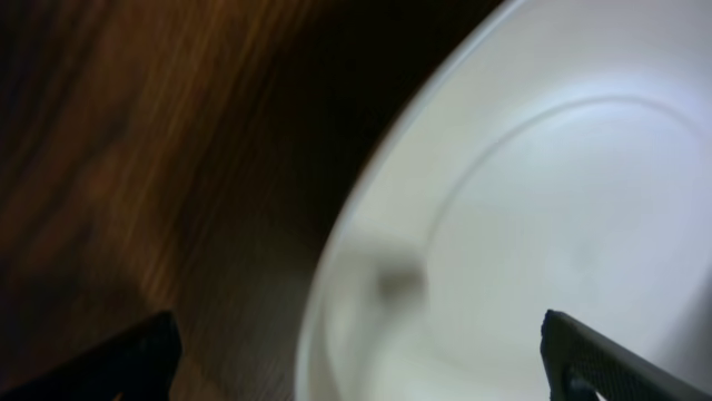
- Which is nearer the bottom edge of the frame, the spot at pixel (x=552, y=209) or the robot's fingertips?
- the robot's fingertips
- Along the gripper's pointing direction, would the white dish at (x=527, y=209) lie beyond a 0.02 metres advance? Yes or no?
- yes
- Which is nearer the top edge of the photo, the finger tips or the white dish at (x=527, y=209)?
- the white dish at (x=527, y=209)
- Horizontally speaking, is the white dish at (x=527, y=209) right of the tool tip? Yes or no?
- yes
